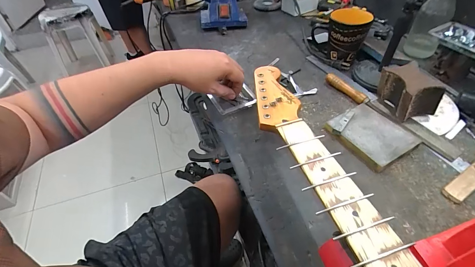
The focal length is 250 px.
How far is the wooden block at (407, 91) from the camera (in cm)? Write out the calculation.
Edges: (377, 91), (445, 91)
Actual size ≈ 12.5 cm
Size in the image = 445 − 377 = 68 px
Depth = focal length × actual size / size in the image = 250 × 12.5 / 68 = 46.0 cm
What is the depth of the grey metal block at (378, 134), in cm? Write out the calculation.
Edges: (325, 125), (420, 142)
Actual size ≈ 16.6 cm
Size in the image = √((420 − 325)² + (142 − 125)²) = 97 px
Depth = focal length × actual size / size in the image = 250 × 16.6 / 97 = 42.8 cm
